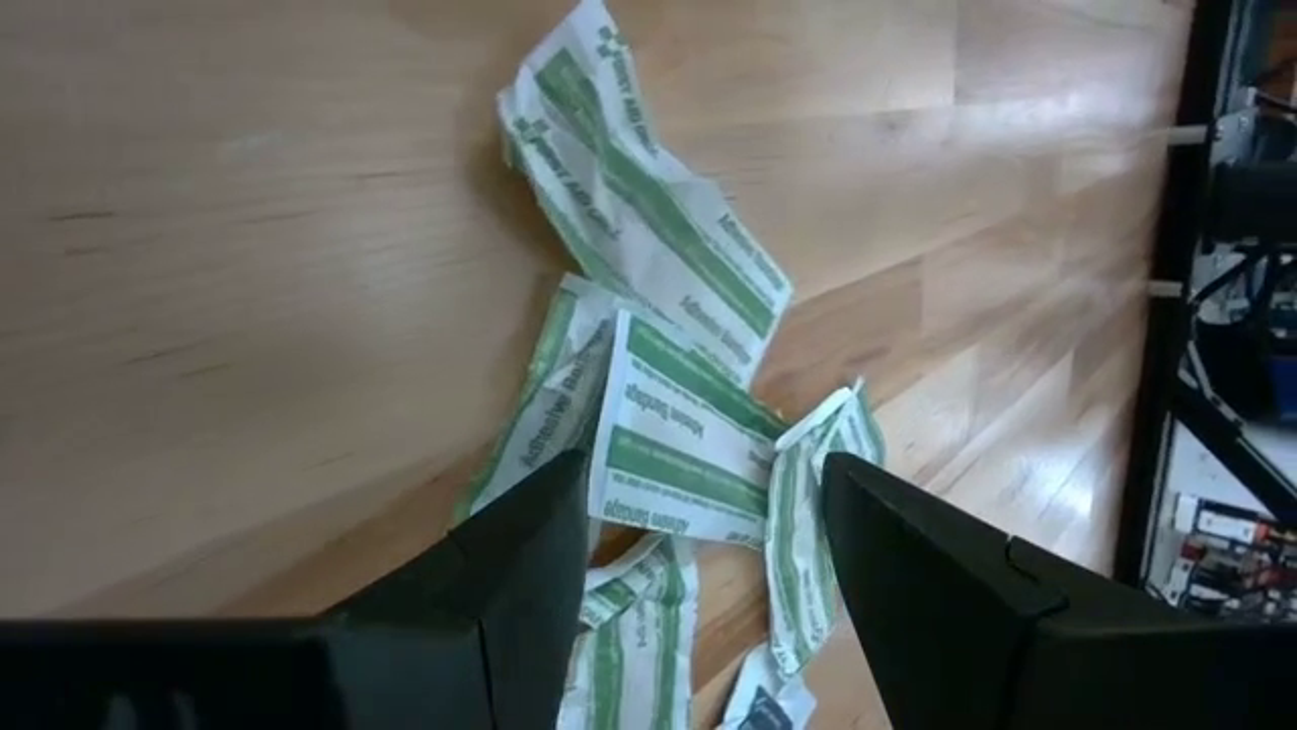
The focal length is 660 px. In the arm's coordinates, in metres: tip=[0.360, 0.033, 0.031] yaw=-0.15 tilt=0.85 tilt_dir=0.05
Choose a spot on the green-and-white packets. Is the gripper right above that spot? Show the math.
Green-and-white packets: pixel (679, 439)
Spot straight below the gripper: (625, 457)
Offset right in the picture ≈ 0.015 m
Offset up in the picture ≈ 0.000 m
Picture right, in the arm's axes = (cos(yaw), sin(yaw)) = (cos(-0.15), sin(-0.15)) = (0.989, -0.149)
Picture up, in the arm's axes = (-sin(yaw), cos(yaw)) = (0.149, 0.989)
Move = offset right × picture right + offset up × picture up = 0.015 × (0.989, -0.149) + 0.000 × (0.149, 0.989) = (0.015, -0.002) m
Goal = tip + move = (0.360, 0.033) + (0.015, -0.002) = (0.375, 0.031) m
Distance to move = √(0.015² + (-0.002)²) = 0.015 m
Lined up (within 0.02 m)? 0.015 < 0.02, so yes
